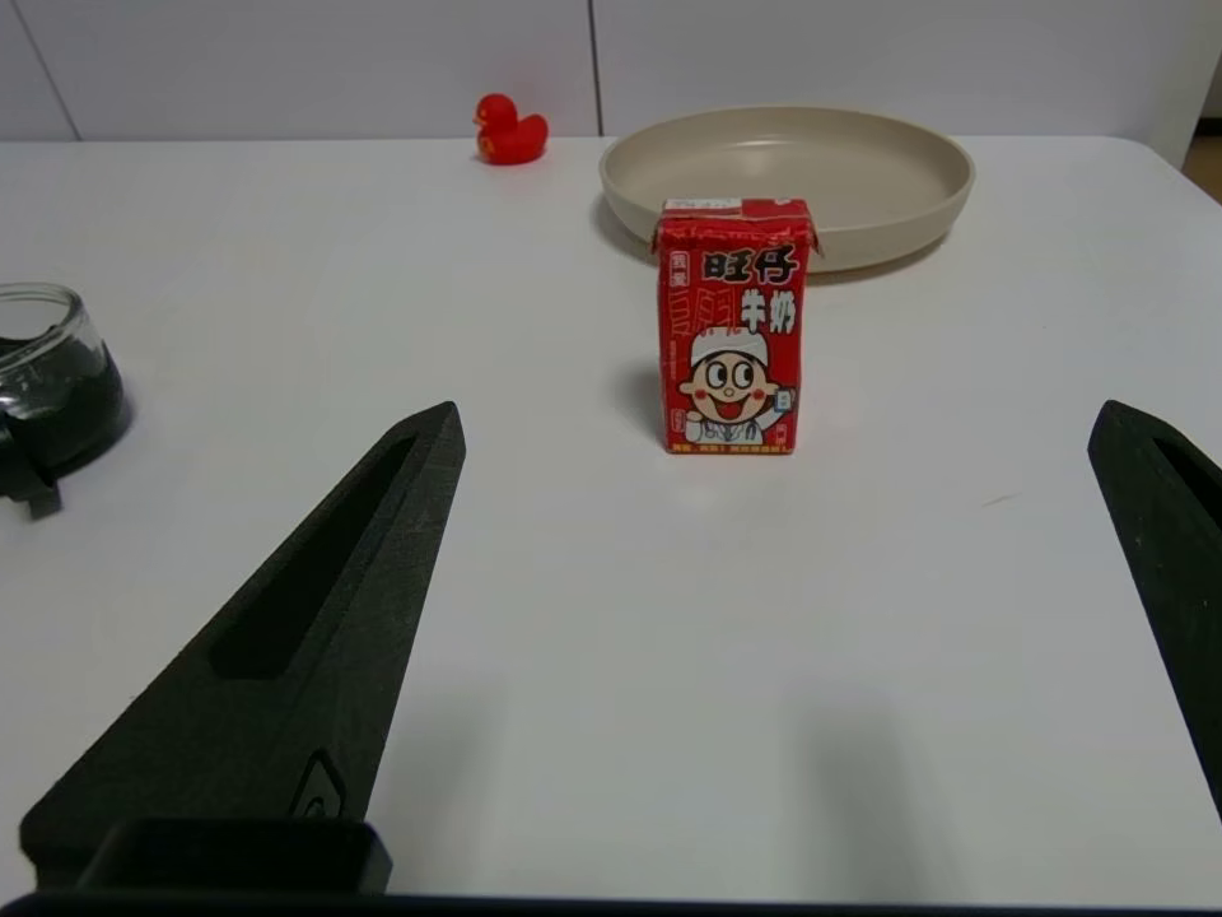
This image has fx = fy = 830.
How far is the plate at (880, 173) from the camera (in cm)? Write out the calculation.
Real size ≈ 21.0 cm
Opposite edges: (604, 154), (960, 211)
Size in pixels = √((960 - 604)² + (211 - 154)²) = 361 px
Distance = focal length × real size / size in pixels = 830 × 21.0 / 361 = 48.3 cm
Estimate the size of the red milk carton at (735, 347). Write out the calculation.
Real size ≈ 9.1 cm
Opposite edges: (735, 199), (735, 452)
Size in pixels = 452 - 199 = 253 px
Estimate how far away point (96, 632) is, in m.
0.250
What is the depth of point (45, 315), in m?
0.317
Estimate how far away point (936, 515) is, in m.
0.291
